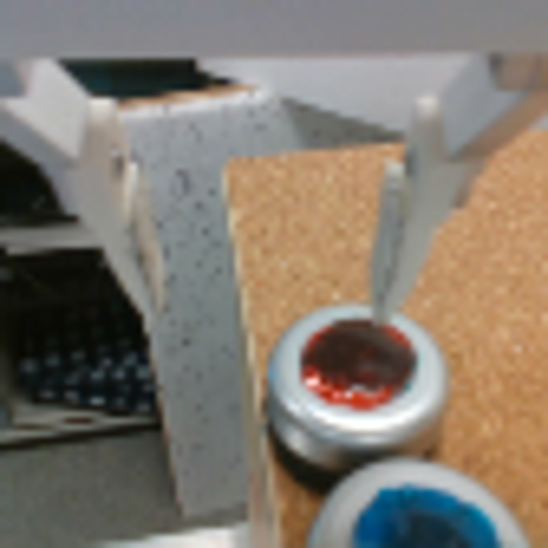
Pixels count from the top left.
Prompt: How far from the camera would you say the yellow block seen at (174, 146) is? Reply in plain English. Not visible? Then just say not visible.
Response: not visible

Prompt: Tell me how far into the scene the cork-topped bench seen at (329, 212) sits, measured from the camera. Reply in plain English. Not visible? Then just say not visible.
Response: I'd estimate 0.38 m.

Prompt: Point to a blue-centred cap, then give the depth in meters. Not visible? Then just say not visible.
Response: (433, 518), 0.20 m

